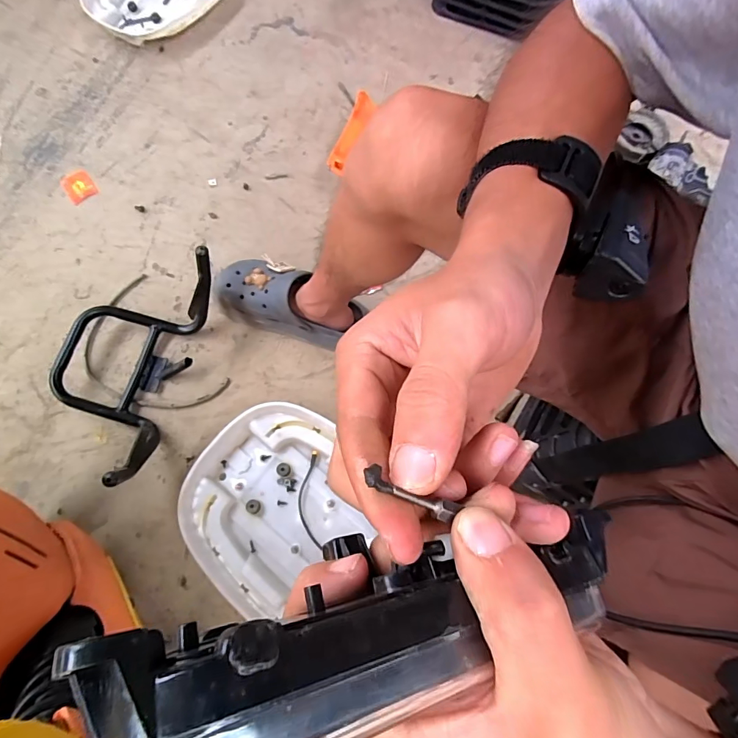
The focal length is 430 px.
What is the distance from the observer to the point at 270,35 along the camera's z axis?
0.933 meters

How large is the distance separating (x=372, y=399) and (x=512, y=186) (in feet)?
0.435

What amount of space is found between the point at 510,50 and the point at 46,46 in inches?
40.38

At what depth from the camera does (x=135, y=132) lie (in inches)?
33.02

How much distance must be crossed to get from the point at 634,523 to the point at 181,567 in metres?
0.571

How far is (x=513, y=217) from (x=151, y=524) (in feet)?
2.133

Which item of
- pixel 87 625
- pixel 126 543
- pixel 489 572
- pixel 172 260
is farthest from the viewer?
pixel 172 260

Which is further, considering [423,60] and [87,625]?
[423,60]

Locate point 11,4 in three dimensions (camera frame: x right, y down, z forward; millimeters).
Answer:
(-837, -850, 931)

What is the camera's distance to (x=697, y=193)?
0.778m

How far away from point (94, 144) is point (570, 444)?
1007 millimetres

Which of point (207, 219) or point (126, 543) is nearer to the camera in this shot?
point (126, 543)

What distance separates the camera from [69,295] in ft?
2.374

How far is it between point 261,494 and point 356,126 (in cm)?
66.6

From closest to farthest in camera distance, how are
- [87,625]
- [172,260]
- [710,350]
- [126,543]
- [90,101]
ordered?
[710,350] → [87,625] → [126,543] → [172,260] → [90,101]

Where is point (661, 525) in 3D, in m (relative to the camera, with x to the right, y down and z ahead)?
(0.246, 0.133, 0.384)

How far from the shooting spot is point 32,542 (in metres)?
0.376

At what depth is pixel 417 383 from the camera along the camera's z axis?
136 millimetres

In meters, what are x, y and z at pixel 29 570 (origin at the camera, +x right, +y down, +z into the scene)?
(-0.293, 0.173, 0.354)

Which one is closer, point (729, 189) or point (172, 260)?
point (729, 189)

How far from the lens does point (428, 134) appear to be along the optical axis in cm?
28.9

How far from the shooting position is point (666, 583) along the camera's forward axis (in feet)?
1.114

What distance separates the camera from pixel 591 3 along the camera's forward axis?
9.47 inches
